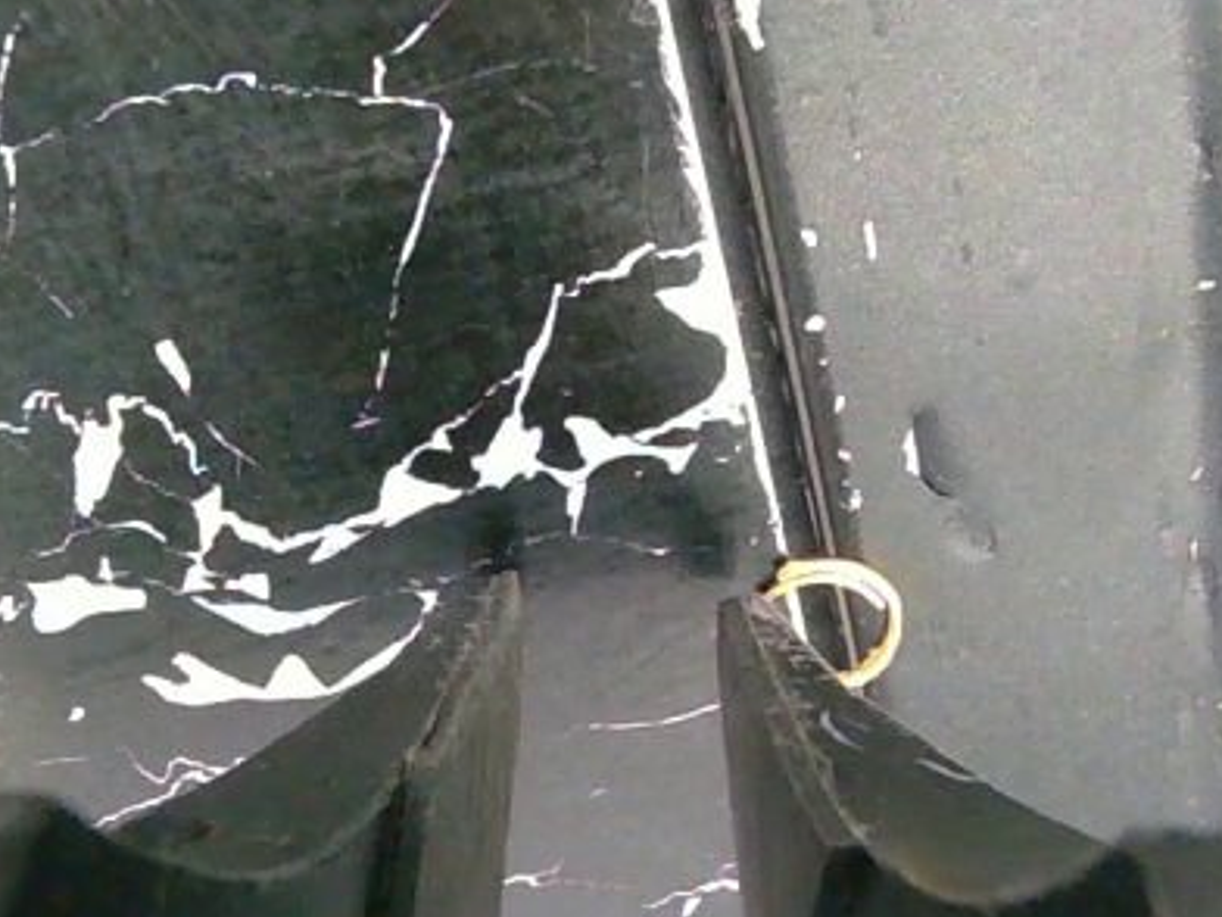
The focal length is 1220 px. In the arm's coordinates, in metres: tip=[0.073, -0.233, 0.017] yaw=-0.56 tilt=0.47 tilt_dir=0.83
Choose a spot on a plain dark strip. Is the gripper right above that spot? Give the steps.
Plain dark strip: pixel (1045, 166)
Going straight down, the gripper lands at: (622, 579)
Offset right in the picture ≈ 0.047 m
Offset up in the picture ≈ 0.053 m
Picture right, in the arm's axes = (cos(yaw), sin(yaw)) = (cos(-0.56), sin(-0.56)) = (0.847, -0.531)
Picture up, in the arm's axes = (-sin(yaw), cos(yaw)) = (0.531, 0.847)
Move = offset right * picture right + offset up * picture up = 0.047 * (0.847, -0.531) + 0.053 * (0.531, 0.847) = (0.068, 0.020) m
Goal = tip + move = (0.073, -0.233) + (0.068, 0.020) = (0.141, -0.213) m
Distance to move = sqrt(0.068^2 + 0.020^2) = 0.071 m
Lined up (within 0.02 m)? 0.071 >= 0.02, so no
